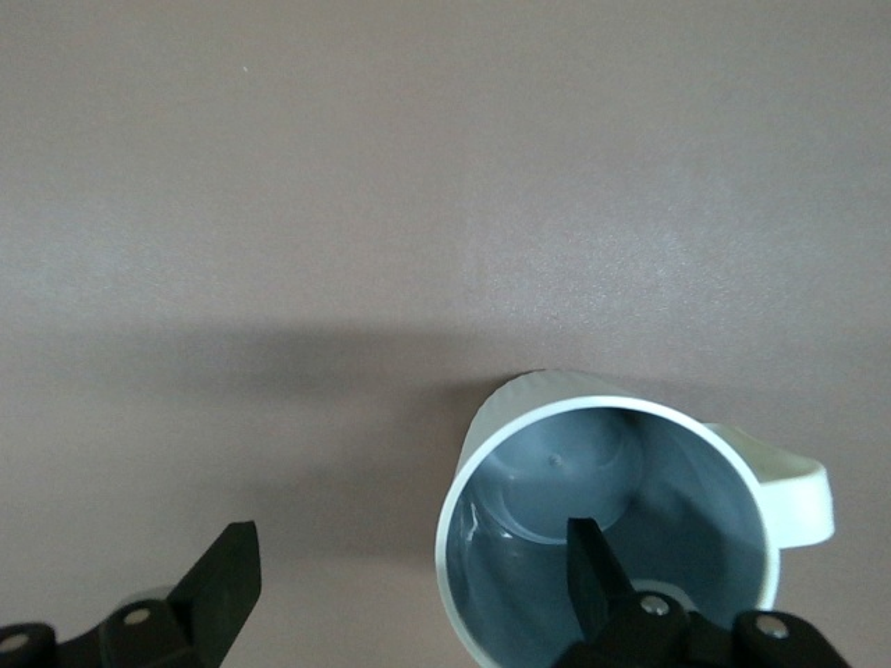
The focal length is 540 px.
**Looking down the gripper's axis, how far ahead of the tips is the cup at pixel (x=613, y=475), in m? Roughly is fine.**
0.05 m

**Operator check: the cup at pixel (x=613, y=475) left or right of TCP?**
right

